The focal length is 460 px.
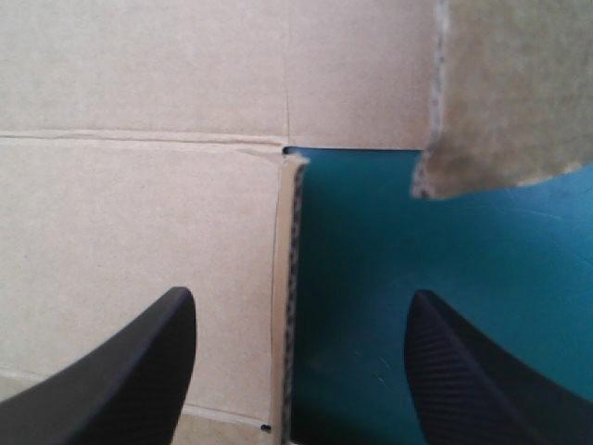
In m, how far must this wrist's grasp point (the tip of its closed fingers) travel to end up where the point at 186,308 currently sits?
0.030

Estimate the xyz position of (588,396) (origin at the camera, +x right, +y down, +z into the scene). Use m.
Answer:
(0.096, 0.064, 0.150)

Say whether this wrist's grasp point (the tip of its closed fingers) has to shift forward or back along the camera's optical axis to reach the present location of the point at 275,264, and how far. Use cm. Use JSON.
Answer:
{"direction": "forward", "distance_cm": 5.1}

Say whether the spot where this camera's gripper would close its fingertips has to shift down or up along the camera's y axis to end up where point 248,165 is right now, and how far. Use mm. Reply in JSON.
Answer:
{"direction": "up", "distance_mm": 45}

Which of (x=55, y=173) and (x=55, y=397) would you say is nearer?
(x=55, y=397)

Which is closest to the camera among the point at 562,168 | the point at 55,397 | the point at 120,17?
the point at 55,397

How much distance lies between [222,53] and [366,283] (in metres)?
0.098

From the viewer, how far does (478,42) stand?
0.138 meters

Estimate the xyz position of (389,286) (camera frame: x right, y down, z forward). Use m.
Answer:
(0.034, 0.030, 0.163)

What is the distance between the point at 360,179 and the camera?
0.158 metres

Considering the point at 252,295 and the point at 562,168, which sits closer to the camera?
the point at 562,168

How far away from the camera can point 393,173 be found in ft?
0.507

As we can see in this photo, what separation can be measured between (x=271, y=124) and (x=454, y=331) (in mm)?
97

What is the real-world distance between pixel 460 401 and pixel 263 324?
0.104 meters

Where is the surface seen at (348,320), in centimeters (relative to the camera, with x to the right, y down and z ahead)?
(2.0, 4.4, 17.0)

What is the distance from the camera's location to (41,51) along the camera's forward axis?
18.8 cm

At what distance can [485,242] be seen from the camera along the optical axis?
15.0 cm

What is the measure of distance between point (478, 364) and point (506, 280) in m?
0.076

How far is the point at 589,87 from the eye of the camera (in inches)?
5.21

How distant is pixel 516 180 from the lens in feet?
0.470

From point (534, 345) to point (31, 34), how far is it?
8.71 inches

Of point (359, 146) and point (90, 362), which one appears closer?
point (90, 362)

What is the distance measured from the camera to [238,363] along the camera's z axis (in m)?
0.187

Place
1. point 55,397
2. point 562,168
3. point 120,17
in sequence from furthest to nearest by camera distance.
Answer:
point 120,17 > point 562,168 > point 55,397

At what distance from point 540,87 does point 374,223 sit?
0.065m

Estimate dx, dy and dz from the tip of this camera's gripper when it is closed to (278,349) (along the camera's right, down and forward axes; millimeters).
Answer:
(-8, 26, 58)

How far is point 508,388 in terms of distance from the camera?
7.6 cm
